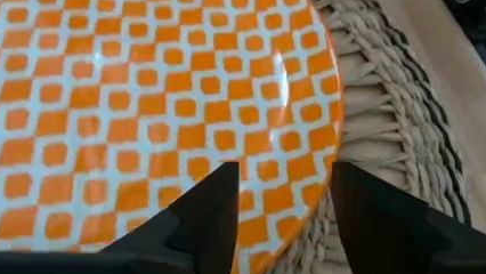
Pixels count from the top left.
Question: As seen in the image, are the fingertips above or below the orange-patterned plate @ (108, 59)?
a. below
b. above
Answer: a. below

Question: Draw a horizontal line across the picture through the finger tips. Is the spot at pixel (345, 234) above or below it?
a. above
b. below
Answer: b. below

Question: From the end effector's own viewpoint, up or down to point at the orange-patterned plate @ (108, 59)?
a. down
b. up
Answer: b. up

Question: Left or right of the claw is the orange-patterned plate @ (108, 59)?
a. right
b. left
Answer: b. left

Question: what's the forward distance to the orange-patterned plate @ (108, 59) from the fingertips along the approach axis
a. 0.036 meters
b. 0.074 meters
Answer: b. 0.074 meters

